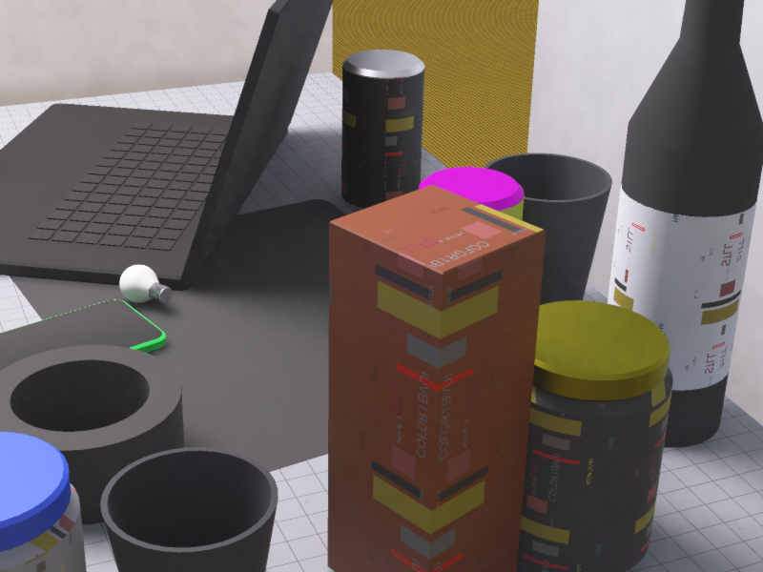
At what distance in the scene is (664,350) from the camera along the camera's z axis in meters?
0.633

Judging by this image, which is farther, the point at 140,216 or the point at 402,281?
the point at 140,216

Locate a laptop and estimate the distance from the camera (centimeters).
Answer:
[150,171], 111.5 centimeters

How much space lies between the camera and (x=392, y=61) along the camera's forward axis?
1046 mm

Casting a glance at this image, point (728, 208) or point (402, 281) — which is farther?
point (728, 208)

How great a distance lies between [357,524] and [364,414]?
0.216 feet

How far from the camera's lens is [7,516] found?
0.532 m

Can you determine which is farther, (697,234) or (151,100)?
(151,100)

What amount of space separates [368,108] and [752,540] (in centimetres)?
48.1

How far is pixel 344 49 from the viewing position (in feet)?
14.854

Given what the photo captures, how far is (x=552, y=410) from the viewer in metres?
0.620

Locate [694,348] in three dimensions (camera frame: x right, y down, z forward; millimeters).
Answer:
(179, 36, 749)

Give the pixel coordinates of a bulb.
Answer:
[143, 285]

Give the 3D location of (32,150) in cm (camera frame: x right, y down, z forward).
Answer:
(-30.8, -12.0, 115.5)

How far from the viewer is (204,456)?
62.9 centimetres

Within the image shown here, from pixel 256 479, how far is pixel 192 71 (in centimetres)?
84.1

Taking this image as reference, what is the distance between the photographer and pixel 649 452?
0.638m

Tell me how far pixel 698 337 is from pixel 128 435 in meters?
0.323

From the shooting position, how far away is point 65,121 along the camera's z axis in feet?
4.011
